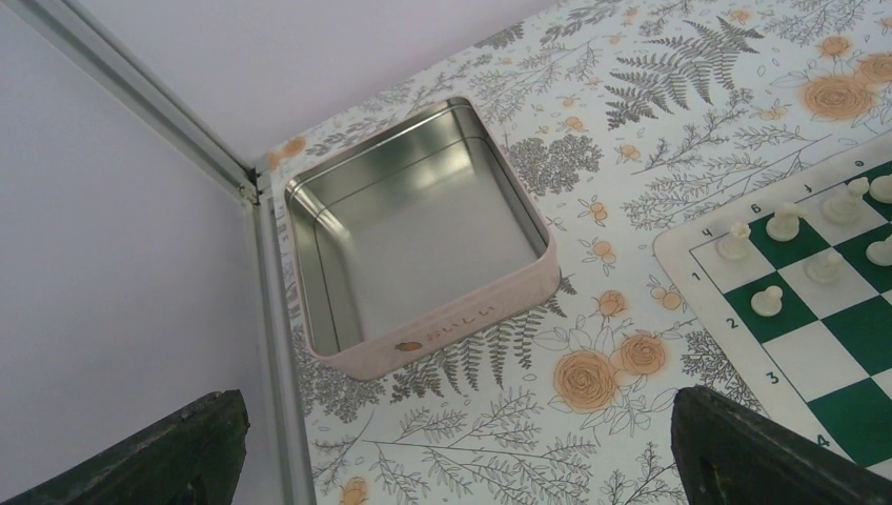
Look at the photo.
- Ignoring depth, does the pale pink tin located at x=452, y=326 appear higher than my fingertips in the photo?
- Yes.
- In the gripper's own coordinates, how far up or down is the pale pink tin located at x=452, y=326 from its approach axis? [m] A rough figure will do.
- Down: 0.11 m.
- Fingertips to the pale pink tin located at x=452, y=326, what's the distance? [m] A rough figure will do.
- 0.22 m.
